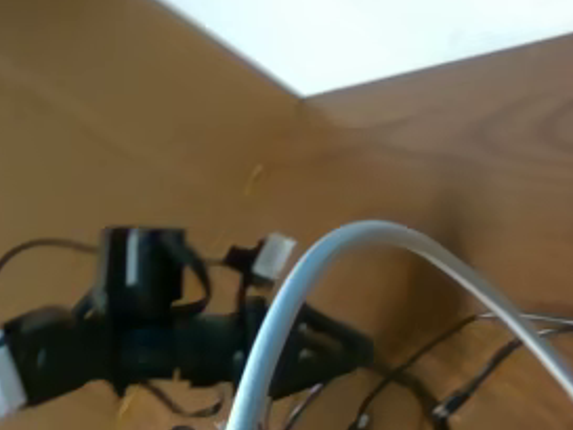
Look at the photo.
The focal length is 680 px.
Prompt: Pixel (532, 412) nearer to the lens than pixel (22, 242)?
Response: Yes.

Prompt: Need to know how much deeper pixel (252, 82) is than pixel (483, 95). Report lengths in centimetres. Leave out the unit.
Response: 42.2

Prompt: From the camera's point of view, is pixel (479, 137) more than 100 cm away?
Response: No.

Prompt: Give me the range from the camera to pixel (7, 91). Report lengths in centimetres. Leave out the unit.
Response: 100.3

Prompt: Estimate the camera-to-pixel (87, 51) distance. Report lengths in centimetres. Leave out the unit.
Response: 104.4

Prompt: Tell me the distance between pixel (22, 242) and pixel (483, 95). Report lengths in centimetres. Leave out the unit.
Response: 70.1

